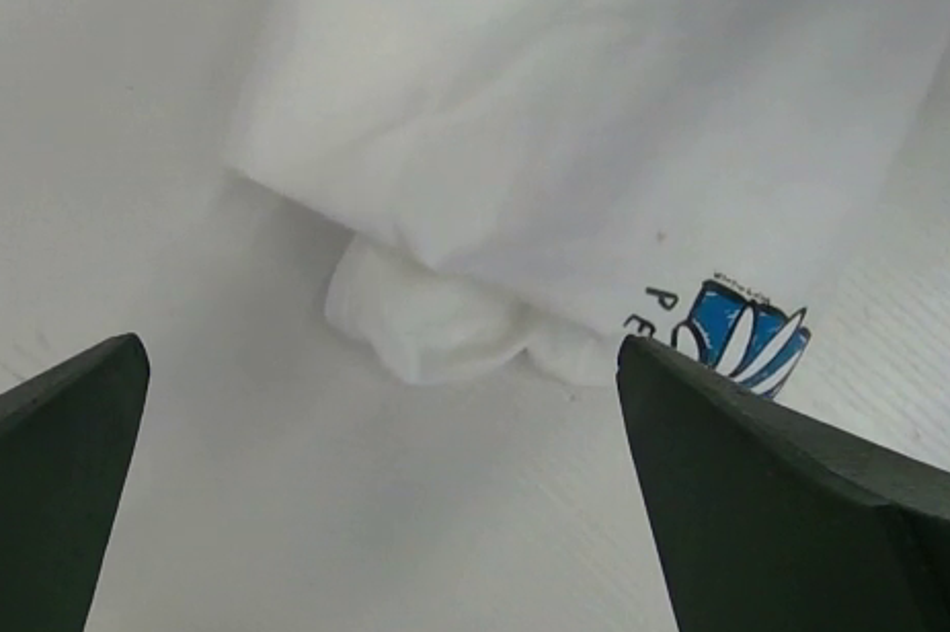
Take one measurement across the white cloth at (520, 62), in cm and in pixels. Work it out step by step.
Real span ≈ 22.2 cm
Endpoints: (258, 53), (933, 77)
Span in the image = √((933 - 258)² + (77 - 53)²) = 675 px
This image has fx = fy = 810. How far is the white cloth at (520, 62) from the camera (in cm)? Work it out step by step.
Distance from the camera = focal length × real span / span in the image = 810 × 22.2 / 675 = 26.6 cm
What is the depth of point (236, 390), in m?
0.326
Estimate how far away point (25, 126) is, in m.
0.337
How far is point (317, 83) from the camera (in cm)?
25.1
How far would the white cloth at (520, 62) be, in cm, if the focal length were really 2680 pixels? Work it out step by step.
Distance from the camera = focal length × real span / span in the image = 2680 × 22.2 / 675 = 88.1 cm
